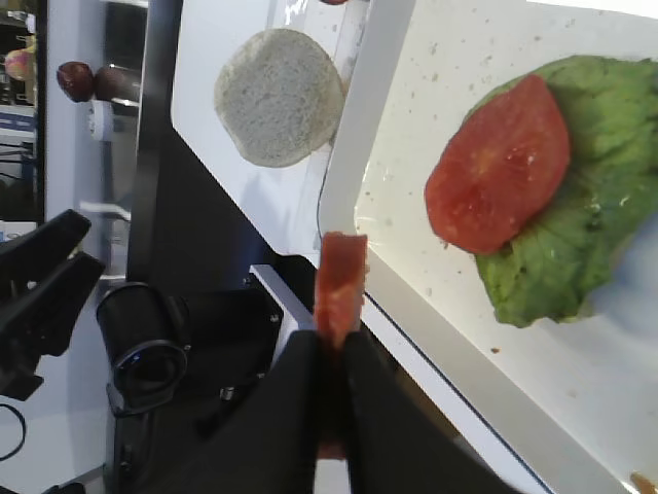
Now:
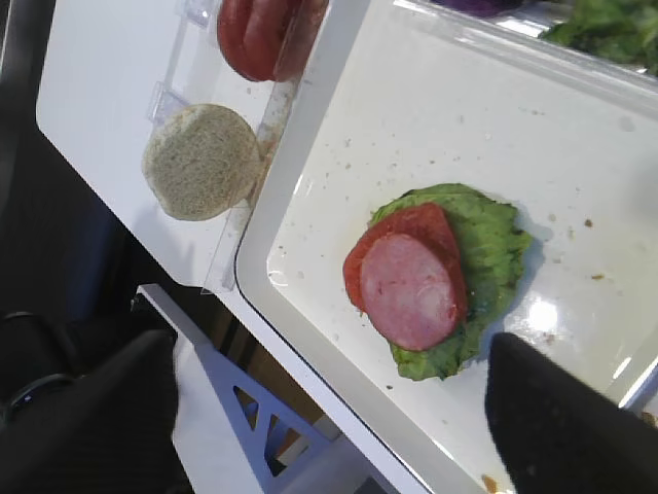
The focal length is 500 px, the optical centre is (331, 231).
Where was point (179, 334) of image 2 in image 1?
[285, 312]
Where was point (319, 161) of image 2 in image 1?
[404, 81]
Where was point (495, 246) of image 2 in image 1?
[626, 117]
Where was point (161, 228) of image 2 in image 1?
[263, 198]
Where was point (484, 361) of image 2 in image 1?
[624, 300]
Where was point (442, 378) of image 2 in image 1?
[556, 320]
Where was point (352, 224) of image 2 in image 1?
[441, 147]
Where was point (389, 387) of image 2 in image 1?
[494, 350]
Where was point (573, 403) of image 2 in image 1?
on the gripper
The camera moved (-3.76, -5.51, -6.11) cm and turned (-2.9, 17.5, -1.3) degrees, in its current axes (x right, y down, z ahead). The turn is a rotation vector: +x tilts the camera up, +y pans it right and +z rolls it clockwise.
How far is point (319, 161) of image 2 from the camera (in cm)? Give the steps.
Match in image 1: (404, 81)
Lens distortion: small
Without the rotation = (404, 81) rotated by (2.9, -17.5, 1.3) degrees = (254, 53)
Shift in y = 53 - 161 = -108 px
Pixels from centre = 53 - 231 = -178 px
Depth = (focal length * move down - pixels from centre * move ahead) / shift = (500 * (-5.51) - (-178) * (-6.11)) / (-108) = (-2755 - 1087.58) / (-108) = -3842.58 / (-108) = 35.6 cm
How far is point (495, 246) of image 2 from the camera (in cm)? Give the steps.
Match in image 1: (626, 117)
Lens distortion: small
Without the rotation = (626, 117) rotated by (2.9, -17.5, 1.3) degrees = (451, 109)
Shift in y = 109 - 246 = -137 px
Pixels from centre = 109 - 231 = -122 px
Depth = (focal length * move down - pixels from centre * move ahead) / shift = (500 * (-5.51) - (-122) * (-6.11)) / (-137) = (-2755 - 745.42) / (-137) = -3500.42 / (-137) = 25.6 cm
